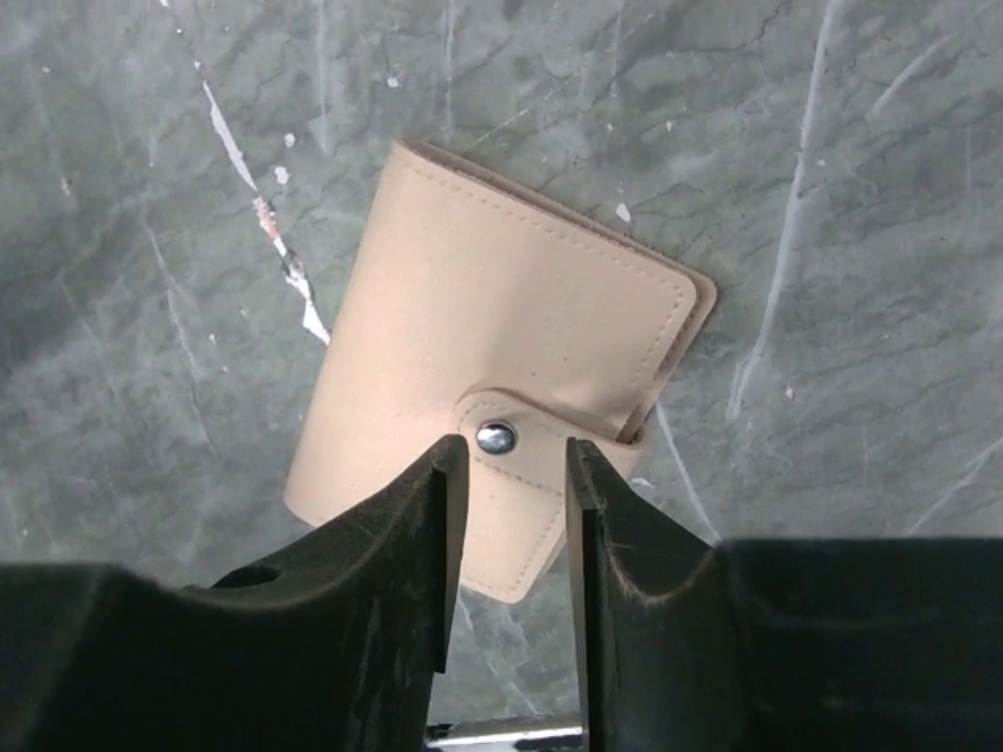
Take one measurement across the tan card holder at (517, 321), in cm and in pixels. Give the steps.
True span ≈ 8.5 cm
Edge pixels: (337, 317), (638, 458)
Span in the image = √((638 - 337)² + (458 - 317)²) = 332 px
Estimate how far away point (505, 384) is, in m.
0.17
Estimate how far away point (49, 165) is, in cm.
16.8
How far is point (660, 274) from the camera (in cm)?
15.5
